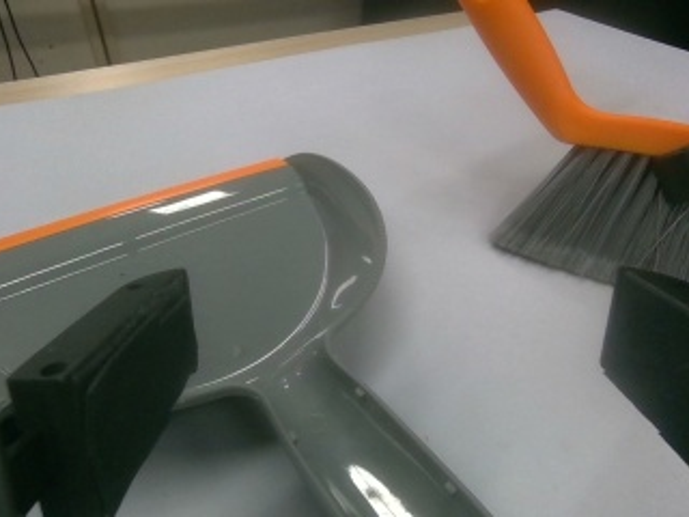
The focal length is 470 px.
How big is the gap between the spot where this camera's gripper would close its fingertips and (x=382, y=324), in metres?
0.087

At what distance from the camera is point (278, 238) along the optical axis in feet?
0.745

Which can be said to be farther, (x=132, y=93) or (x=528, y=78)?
(x=132, y=93)

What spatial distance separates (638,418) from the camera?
172mm

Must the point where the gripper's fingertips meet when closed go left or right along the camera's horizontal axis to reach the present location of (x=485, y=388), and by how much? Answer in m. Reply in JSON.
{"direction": "right", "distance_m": 0.042}

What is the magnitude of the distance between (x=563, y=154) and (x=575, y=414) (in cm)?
20.9

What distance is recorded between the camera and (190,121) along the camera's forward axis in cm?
31.6

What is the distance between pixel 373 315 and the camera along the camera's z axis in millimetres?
201

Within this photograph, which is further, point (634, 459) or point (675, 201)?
point (675, 201)

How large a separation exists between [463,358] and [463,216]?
3.80 inches

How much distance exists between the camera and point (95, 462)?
61mm

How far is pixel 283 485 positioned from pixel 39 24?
1397 mm

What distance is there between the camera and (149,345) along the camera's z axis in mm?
73

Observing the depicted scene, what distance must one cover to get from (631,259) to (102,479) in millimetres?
239

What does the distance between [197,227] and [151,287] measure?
0.504ft

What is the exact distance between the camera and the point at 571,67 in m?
0.456

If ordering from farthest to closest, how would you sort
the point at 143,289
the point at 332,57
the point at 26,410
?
the point at 332,57 → the point at 143,289 → the point at 26,410

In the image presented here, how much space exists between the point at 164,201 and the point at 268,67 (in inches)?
8.10

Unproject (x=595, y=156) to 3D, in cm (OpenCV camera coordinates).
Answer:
(12.3, -5.0, 22.5)

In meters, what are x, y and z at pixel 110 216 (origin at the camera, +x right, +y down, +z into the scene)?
(-0.113, -0.020, 0.228)

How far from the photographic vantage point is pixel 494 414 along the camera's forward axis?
17.0 centimetres

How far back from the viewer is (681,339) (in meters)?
0.072

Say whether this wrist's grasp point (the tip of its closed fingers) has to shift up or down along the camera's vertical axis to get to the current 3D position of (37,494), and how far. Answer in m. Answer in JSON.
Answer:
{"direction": "down", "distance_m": 0.021}

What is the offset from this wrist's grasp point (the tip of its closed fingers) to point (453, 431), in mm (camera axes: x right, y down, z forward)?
(27, 54, 51)

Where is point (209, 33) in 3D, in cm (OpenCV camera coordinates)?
(-40.7, -68.1, 141.5)

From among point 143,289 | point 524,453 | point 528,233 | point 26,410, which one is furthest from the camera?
point 528,233
